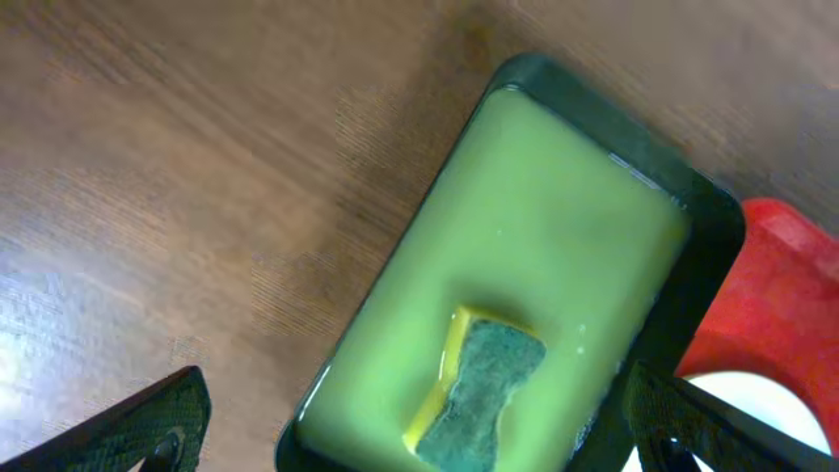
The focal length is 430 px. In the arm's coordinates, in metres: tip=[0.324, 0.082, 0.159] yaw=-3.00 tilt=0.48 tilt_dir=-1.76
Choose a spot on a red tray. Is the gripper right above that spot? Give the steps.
Red tray: at (767, 334)
Where the gripper would land: (373, 291)
Error right in the image ~ 0.295 m
Error up in the image ~ -0.037 m
Image right, in the arm's axes = (cos(yaw), sin(yaw)) = (cos(-3.00), sin(-3.00)) = (-0.990, -0.141)
Image up, in the arm's axes = (-sin(yaw), cos(yaw)) = (0.141, -0.990)
Move = error right * image right + error up * image up = 0.295 * (-0.990, -0.141) + (-0.037) * (0.141, -0.990) = (-0.297, -0.005) m
Goal = tip + move = (0.324, 0.082) + (-0.297, -0.005) = (0.027, 0.077) m
Distance to move = sqrt((-0.297)**2 + (-0.005)**2) = 0.297 m
Lined up (within 0.02 m)? 0.297 >= 0.02, so no
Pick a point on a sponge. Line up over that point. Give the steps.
Sponge: at (493, 354)
Where the gripper would land: (373, 291)
Error right in the image ~ 0.069 m
Error up in the image ~ -0.035 m
Image right, in the arm's axes = (cos(yaw), sin(yaw)) = (cos(-3.00), sin(-3.00)) = (-0.990, -0.141)
Image up, in the arm's axes = (-sin(yaw), cos(yaw)) = (0.141, -0.990)
Move = error right * image right + error up * image up = 0.069 * (-0.990, -0.141) + (-0.035) * (0.141, -0.990) = (-0.073, 0.025) m
Goal = tip + move = (0.324, 0.082) + (-0.073, 0.025) = (0.251, 0.107) m
Distance to move = sqrt((-0.073)**2 + 0.025**2) = 0.077 m
Lined up before moving (within 0.02 m)? 0.077 >= 0.02, so no
